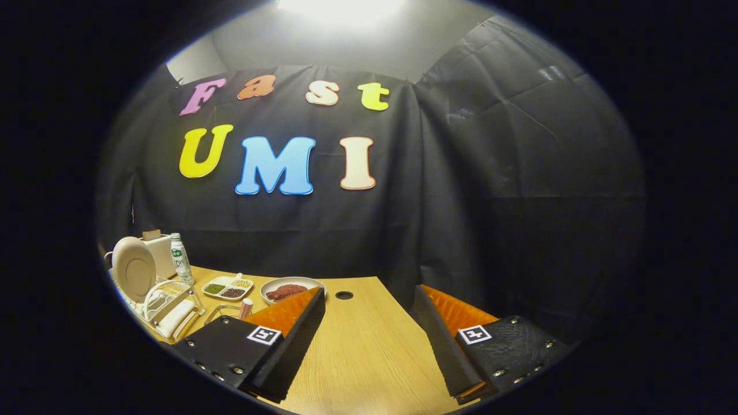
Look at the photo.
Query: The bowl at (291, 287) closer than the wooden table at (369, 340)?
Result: No.
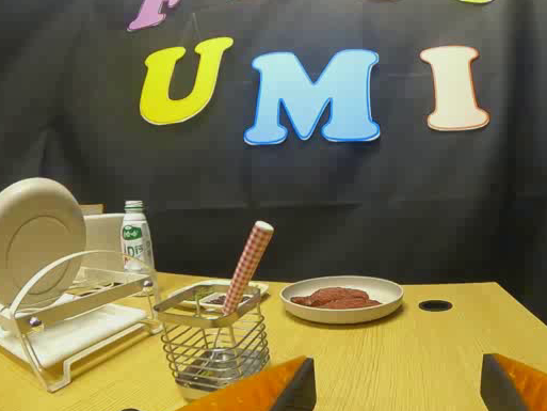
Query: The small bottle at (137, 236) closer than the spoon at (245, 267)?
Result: No.
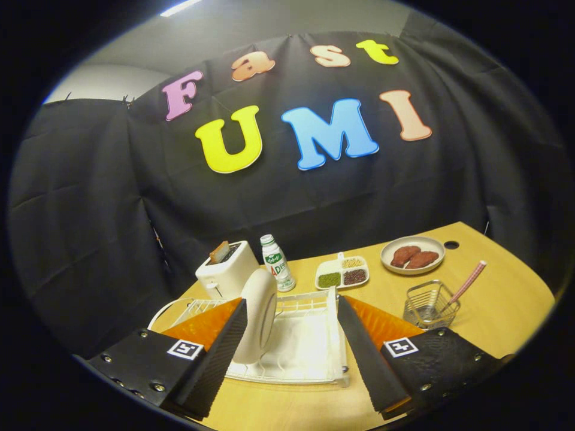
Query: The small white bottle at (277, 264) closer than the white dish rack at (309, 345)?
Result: No.
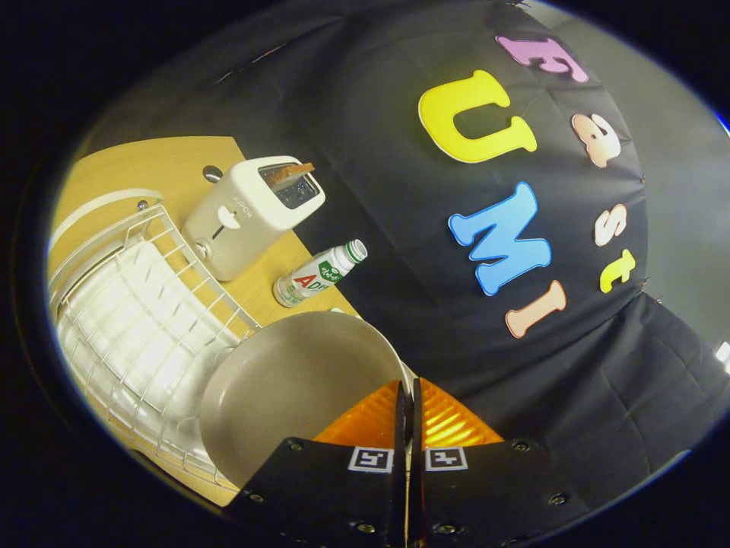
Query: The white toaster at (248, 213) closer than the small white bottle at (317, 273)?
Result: Yes.
